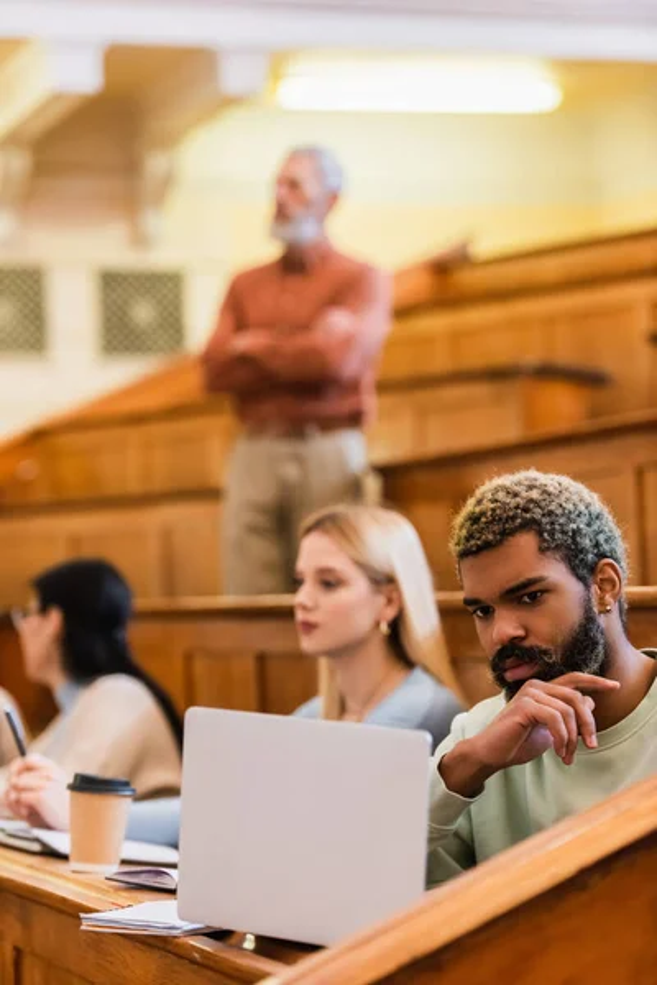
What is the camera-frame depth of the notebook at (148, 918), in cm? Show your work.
Edges: (81, 929), (216, 929)
Physical size parallel to the image plane ≈ 15.2 cm
Size in pixels = 216 − 81 = 135 px
Focal length ≈ 3480 px
Distance from the camera = focal length × physical size / size in pixels = 3480 × 15.2 / 135 = 391.8 cm
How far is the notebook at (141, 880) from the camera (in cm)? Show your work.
Edges: (105, 876), (177, 886)
Physical size parallel to the image plane ≈ 8.6 cm
Size in pixels = √((177 − 105)² + (886 − 876)²) = 73 px
Distance from the camera = focal length × physical size / size in pixels = 3480 × 8.6 / 73 = 410.0 cm
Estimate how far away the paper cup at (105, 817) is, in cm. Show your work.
Edges: (101, 776), (101, 873)
Physical size parallel to the image plane ≈ 12.1 cm
Size in pixels = 873 − 776 = 97 px
Distance from the camera = focal length × physical size / size in pixels = 3480 × 12.1 / 97 = 434.1 cm
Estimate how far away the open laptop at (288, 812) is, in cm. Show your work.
Edges: (180, 826), (428, 826)
Physical size parallel to the image plane ≈ 26.9 cm
Size in pixels = 428 − 180 = 248 px
Distance from the camera = focal length × physical size / size in pixels = 3480 × 26.9 / 248 = 377.5 cm
